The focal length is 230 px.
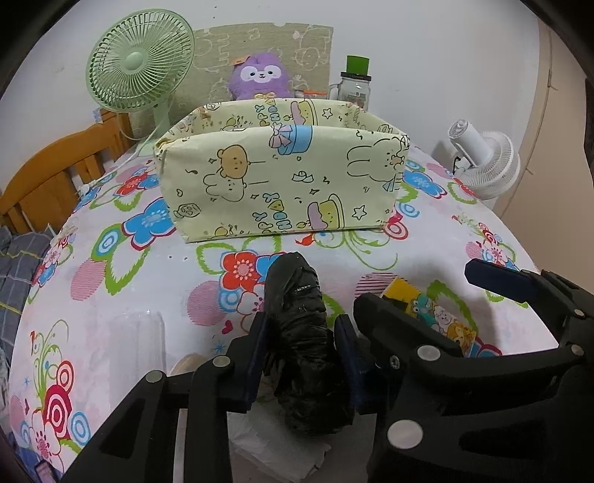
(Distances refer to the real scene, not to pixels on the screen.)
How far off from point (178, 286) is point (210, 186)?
8.3 cm

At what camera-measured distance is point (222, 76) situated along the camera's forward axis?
1.380 feet

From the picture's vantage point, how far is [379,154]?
0.152m

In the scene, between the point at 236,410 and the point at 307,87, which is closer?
the point at 236,410

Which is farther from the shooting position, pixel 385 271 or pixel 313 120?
pixel 313 120

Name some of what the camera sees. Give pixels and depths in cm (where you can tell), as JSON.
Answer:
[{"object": "green fan", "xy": [139, 74]}, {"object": "pale yellow fabric box", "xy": [282, 182], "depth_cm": 16.0}, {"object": "purple plush", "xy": [260, 80], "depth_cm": 37.7}, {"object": "black crumpled roll", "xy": [297, 316], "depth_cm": 11.0}, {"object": "white roll", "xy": [275, 446]}, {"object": "wooden chair", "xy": [48, 178]}]

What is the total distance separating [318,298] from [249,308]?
0.061 meters

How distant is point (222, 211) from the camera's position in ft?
0.563

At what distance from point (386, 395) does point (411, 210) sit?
237 millimetres

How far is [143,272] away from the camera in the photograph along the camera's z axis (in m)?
0.172

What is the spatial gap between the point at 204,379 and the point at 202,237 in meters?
0.151

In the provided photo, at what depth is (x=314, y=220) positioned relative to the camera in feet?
0.634

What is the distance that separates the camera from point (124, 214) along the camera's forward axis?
0.226 meters

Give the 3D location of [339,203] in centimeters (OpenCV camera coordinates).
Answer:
(3.3, -4.7, 18.4)

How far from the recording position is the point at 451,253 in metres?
0.203

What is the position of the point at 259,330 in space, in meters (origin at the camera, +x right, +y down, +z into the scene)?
(-0.018, 0.032, 0.098)

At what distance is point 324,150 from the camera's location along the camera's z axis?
0.475ft

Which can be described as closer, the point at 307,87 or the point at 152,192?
the point at 152,192
